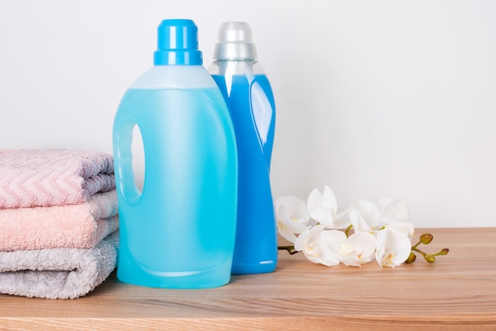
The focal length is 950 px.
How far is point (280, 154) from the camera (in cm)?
132.4
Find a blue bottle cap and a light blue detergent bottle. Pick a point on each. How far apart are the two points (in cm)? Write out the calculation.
Blue bottle cap: pixel (177, 44), depth ≈ 102.5 cm
Light blue detergent bottle: pixel (177, 170), depth ≈ 100.9 cm
Difference across the image ≈ 13.5 cm
Depth difference = 102.5 − 100.9 = 1.6 cm
Total distance = √(difference across the image² + depth difference²) = √(13.5² + 1.6²) = 13.6 cm
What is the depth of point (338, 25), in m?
1.31
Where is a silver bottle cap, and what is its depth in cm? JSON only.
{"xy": [234, 42], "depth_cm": 107.6}
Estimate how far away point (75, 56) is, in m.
1.31
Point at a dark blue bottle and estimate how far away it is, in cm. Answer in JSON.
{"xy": [249, 146], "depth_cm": 108.5}
